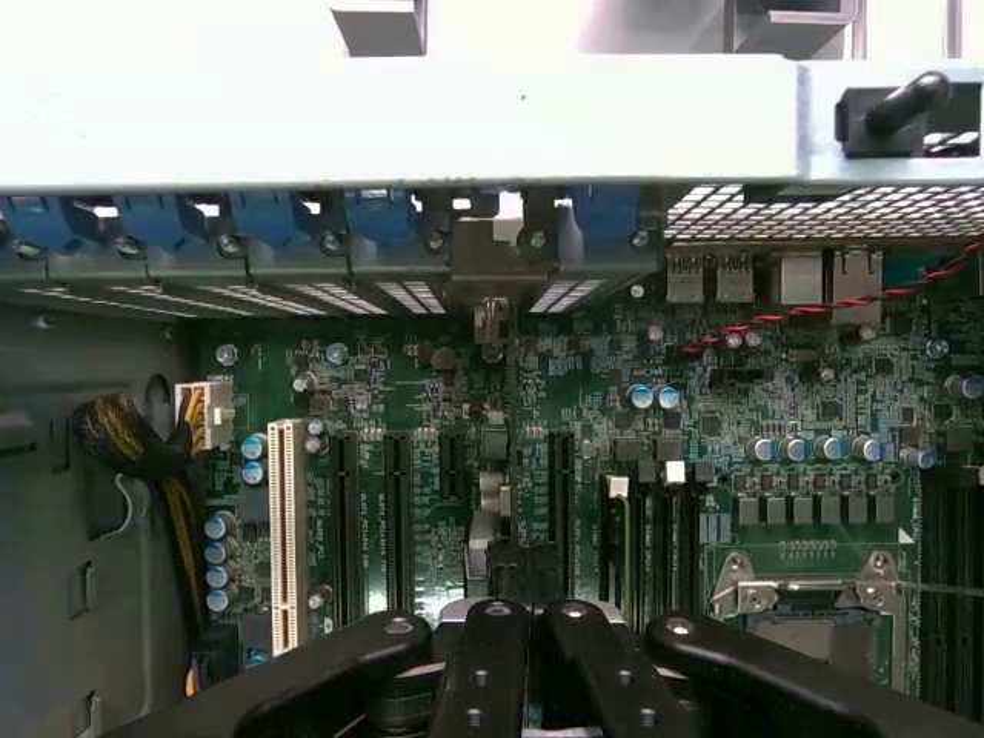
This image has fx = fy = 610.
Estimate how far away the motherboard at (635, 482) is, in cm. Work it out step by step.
Real size ≈ 27.9 cm
Endpoints: (204, 467), (926, 493)
Size in the image = √((926 - 204)² + (493 - 467)²) = 722 px
Distance = focal length × real size / size in the image = 610 × 27.9 / 722 = 23.6 cm
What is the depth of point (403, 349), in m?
0.231
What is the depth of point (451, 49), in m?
0.244
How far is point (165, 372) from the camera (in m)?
0.218
